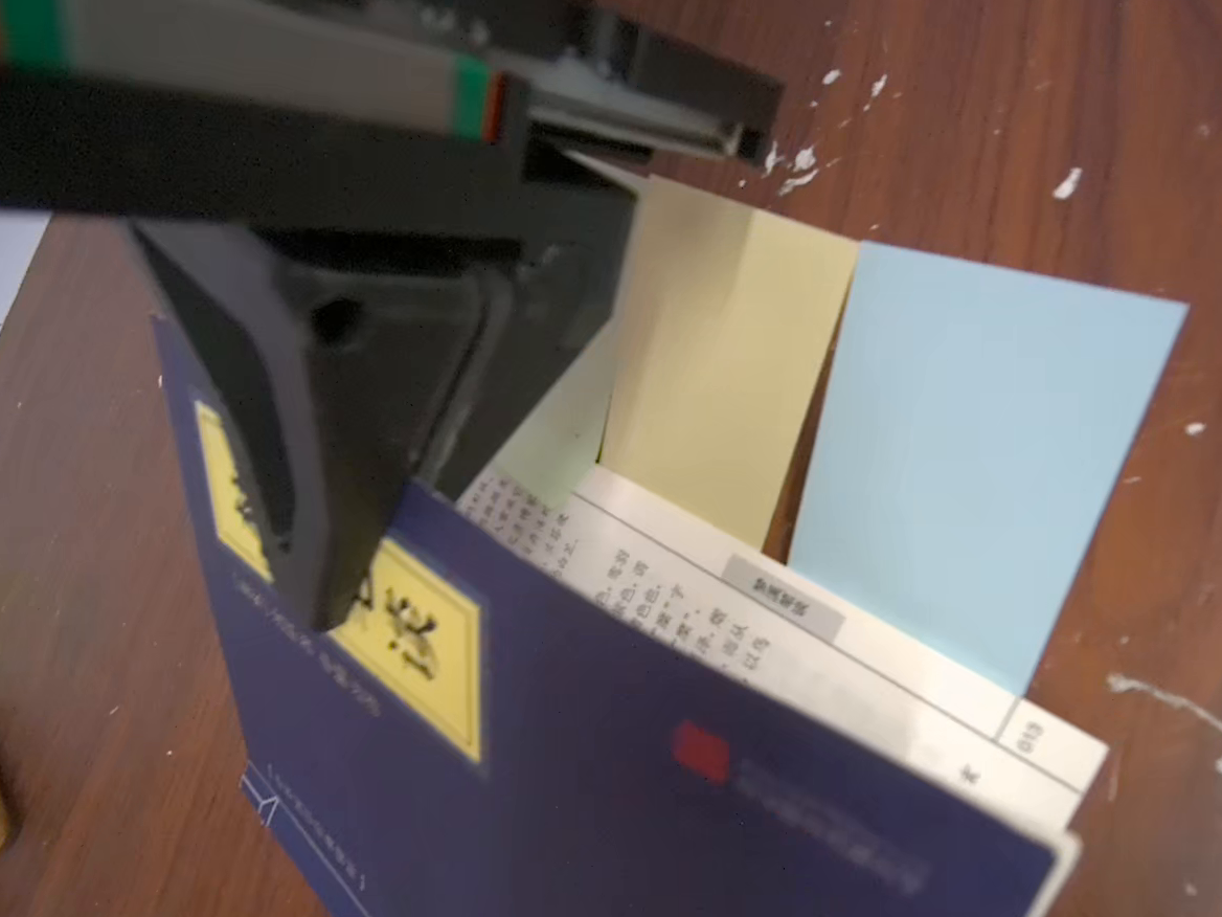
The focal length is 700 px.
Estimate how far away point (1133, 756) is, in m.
0.12
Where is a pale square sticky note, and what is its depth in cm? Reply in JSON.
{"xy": [717, 376], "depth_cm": 17.0}
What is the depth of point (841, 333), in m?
0.17
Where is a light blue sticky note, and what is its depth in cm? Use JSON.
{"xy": [996, 372], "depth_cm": 15.0}
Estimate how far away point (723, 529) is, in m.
0.17
